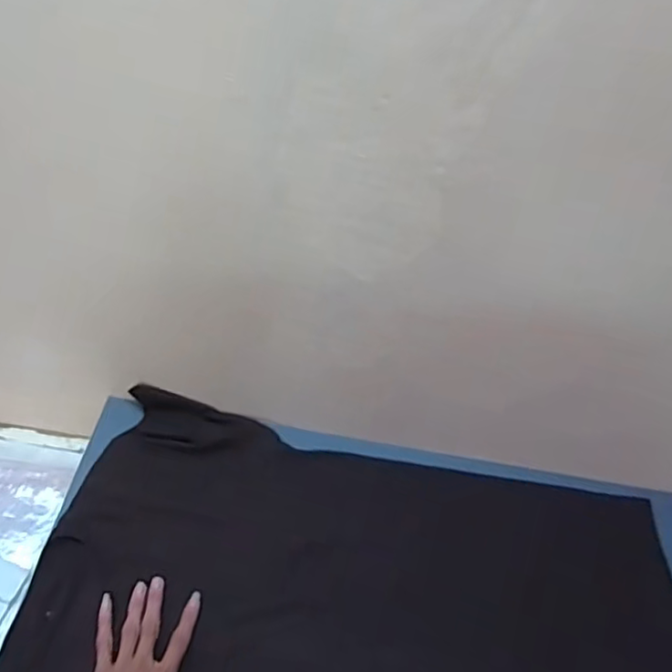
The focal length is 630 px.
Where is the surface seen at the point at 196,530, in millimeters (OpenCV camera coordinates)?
(-181, 249, 788)

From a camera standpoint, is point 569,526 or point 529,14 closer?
point 529,14

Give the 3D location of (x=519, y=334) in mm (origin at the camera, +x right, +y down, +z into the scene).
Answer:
(214, -1, 790)

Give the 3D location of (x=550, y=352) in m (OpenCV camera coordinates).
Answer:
(0.250, 0.020, 0.792)

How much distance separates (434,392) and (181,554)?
378 mm

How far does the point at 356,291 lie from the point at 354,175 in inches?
7.85

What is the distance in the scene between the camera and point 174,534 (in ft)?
2.536

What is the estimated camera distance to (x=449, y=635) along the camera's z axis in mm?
792

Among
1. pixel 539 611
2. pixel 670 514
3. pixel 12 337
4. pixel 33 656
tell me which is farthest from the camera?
pixel 12 337

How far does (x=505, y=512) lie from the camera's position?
0.815 metres

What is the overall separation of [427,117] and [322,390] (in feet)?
1.396

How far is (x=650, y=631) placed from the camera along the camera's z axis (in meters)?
0.720

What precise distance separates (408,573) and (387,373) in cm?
25.9

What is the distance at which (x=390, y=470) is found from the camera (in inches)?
33.70

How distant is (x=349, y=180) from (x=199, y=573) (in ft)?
1.717

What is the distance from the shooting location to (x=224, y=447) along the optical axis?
2.670ft

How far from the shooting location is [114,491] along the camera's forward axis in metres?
0.732

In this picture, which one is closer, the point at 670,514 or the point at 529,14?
the point at 529,14

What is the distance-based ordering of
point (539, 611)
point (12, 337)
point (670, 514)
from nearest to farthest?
point (539, 611) → point (670, 514) → point (12, 337)

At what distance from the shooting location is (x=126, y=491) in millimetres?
733

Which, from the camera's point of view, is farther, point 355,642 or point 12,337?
point 12,337

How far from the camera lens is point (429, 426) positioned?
2.731 feet

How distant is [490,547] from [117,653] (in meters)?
0.456
